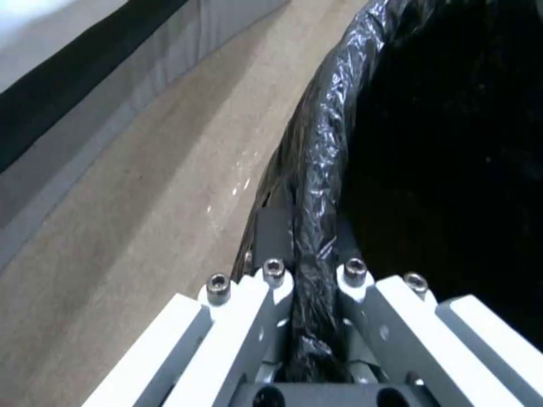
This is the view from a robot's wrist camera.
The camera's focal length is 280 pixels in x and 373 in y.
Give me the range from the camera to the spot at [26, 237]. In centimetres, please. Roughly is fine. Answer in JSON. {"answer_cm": 44}
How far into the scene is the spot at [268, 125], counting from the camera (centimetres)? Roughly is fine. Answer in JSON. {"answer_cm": 66}
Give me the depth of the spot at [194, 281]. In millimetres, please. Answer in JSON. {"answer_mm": 472}
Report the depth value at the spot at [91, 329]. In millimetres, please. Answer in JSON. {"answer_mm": 411}
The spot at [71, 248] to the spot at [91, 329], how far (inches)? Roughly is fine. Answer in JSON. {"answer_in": 5}
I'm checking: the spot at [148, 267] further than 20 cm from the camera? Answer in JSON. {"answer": true}
